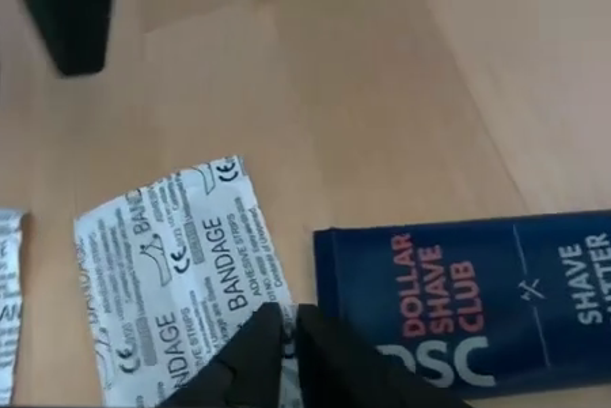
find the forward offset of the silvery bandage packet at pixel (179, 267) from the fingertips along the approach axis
19 mm.
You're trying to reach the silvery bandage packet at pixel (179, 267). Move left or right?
Left.
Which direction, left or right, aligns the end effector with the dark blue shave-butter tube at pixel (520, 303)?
Right.
